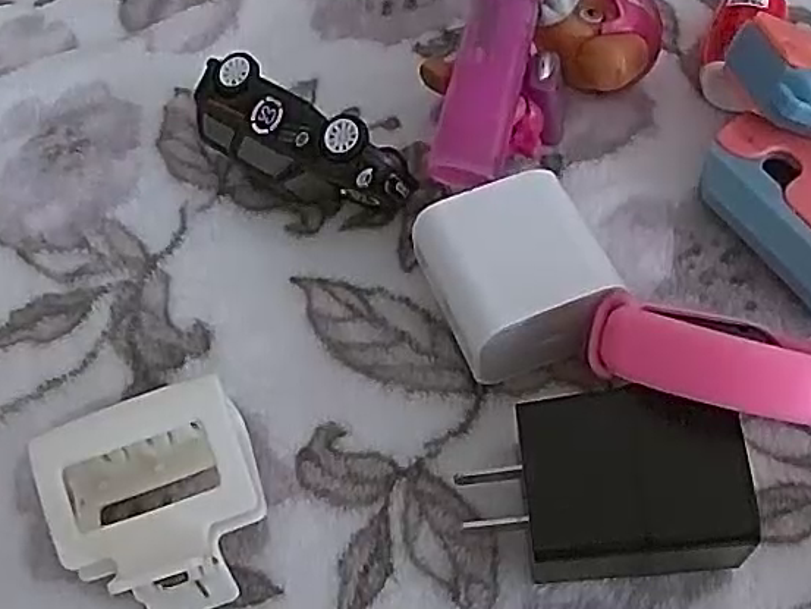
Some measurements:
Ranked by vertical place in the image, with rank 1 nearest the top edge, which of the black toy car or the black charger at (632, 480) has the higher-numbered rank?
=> The black charger.
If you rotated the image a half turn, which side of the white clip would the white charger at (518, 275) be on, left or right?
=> Left.
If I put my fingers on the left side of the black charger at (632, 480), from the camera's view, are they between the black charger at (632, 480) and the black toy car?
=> Yes.
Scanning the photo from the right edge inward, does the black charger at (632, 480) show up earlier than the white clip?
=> Yes.
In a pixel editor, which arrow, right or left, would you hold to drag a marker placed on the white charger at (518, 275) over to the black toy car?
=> Left.
